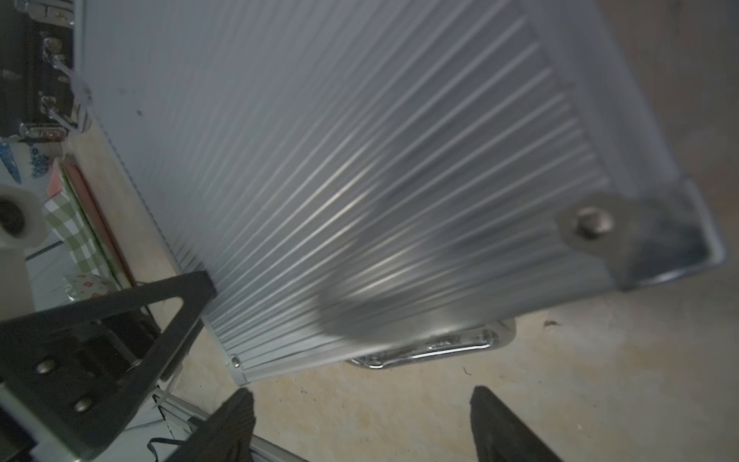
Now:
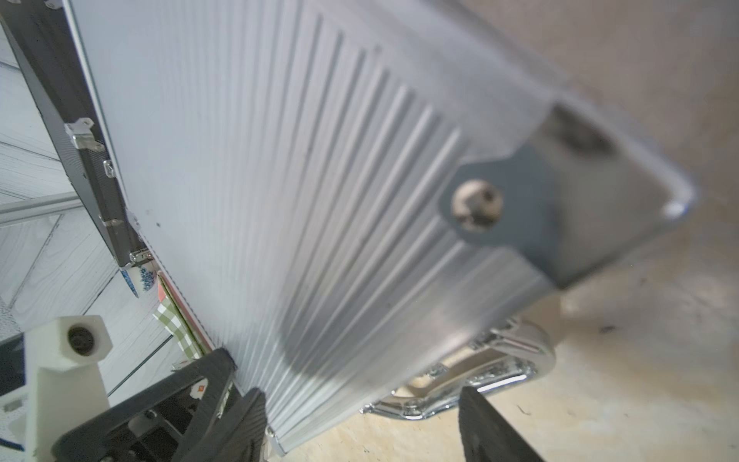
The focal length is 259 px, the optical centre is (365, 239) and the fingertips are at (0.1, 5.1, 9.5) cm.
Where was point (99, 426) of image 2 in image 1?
[38, 325]
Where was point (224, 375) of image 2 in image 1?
[202, 300]
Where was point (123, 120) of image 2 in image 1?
out of view
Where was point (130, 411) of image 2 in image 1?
[76, 318]
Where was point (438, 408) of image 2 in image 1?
[393, 362]
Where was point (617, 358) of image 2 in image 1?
[549, 344]
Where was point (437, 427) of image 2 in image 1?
[385, 377]
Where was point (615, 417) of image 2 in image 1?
[532, 382]
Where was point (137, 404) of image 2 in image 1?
[84, 312]
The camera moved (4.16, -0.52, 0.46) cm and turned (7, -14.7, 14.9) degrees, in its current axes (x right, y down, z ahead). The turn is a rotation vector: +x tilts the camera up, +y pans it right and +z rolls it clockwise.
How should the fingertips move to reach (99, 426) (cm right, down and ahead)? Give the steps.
Match in image 1: (38, 325)
Lens distortion: small
Corrected for the turn = (38, 325) rotated by (-7, 14.7, -14.9) degrees = (186, 399)
Disparity in x = 186 - 99 = 87 px
Pixels from centre = 186 - 365 = -179 px
Depth = (focal length × move right - pixels from centre × move ahead) / disparity = (259 × 4.16 - (-179) × 0.46) / 87 = (1077.44 - (-82.34)) / 87 = 1159.78 / 87 = 13.3 cm
Right of the camera ≈ -13.7 cm
Down from the camera ≈ 8.9 cm
From the fingertips = (right, down, depth) - fingertips = (-13.7, 8.9, 13.3) - (0.1, 5.1, 9.5) = (-13.8, 3.8, 3.8) cm
Between the fingers? no
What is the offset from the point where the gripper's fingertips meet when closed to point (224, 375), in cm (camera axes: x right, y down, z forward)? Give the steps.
Match in image 1: (202, 300)
Lens distortion: small
Corrected for the turn = (202, 300) rotated by (-7, 14.7, -14.9) degrees = (301, 355)
Disparity in x = 301 - 224 = 77 px
Pixels from centre = 301 - 365 = -64 px
Depth = (focal length × move right - pixels from centre × move ahead) / disparity = (259 × 4.16 - (-64) × 0.46) / 77 = (1077.44 - (-29.44)) / 77 = 1106.88 / 77 = 14.4 cm
Right of the camera ≈ -7.9 cm
Down from the camera ≈ 7.0 cm
From the fingertips = (right, down, depth) - fingertips = (-7.9, 7.0, 14.4) - (0.1, 5.1, 9.5) = (-8.0, 1.9, 4.9) cm
Between the fingers? no
